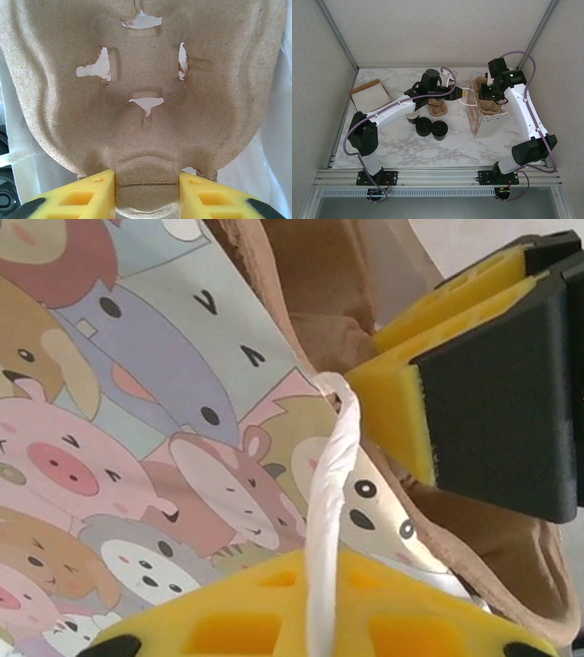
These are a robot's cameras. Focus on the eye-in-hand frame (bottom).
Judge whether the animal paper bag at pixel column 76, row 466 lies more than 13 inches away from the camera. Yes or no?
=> no
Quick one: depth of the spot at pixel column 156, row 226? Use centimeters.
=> roughly 10.9 centimeters
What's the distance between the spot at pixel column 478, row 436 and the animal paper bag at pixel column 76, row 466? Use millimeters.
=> roughly 121 millimeters
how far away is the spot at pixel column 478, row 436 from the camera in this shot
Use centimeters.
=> roughly 13.6 centimeters
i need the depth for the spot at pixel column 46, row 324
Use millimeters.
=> roughly 140 millimeters
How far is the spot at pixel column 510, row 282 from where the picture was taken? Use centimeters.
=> roughly 16.9 centimeters
